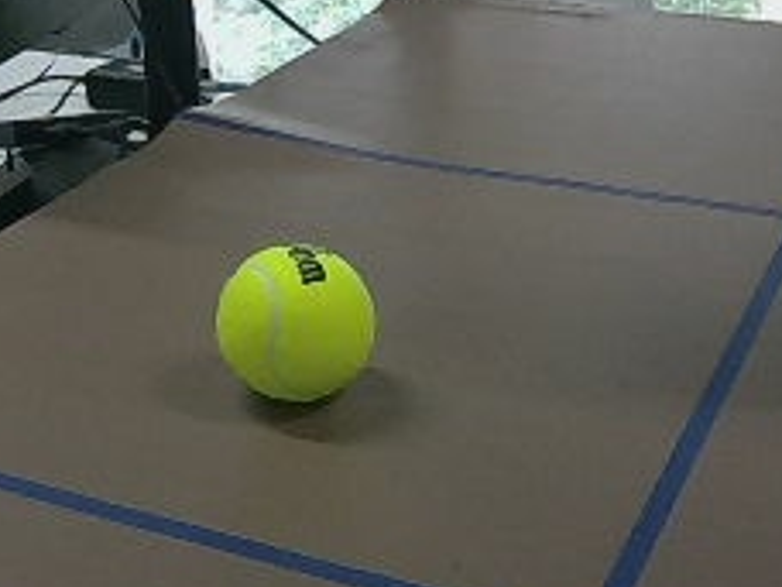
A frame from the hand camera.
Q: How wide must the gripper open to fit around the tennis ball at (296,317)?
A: It's about 6.6 centimeters across.
